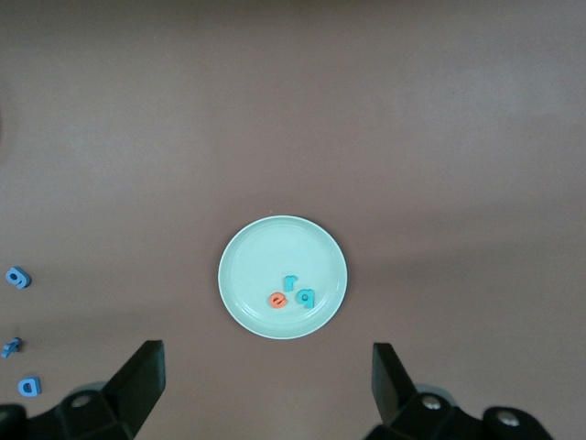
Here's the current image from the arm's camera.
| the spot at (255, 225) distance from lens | 54.1 cm |
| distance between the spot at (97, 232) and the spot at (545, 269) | 72.7 cm |
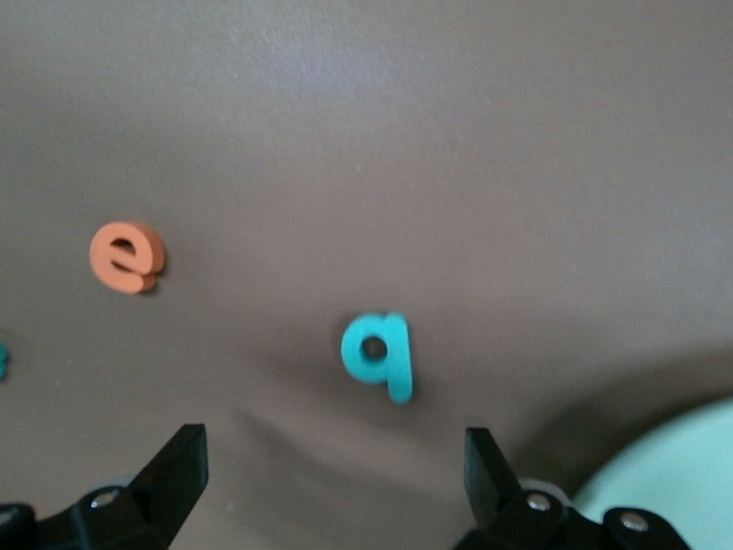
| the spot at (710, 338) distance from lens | 15.6 cm |
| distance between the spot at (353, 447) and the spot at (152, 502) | 8.0 cm |
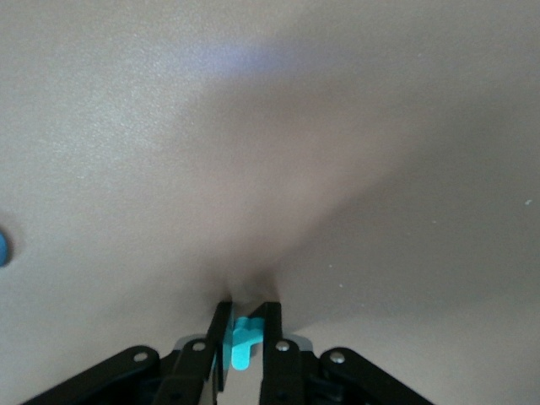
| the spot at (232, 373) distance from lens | 17.0 cm |
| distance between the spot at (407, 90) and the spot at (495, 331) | 12.7 cm |
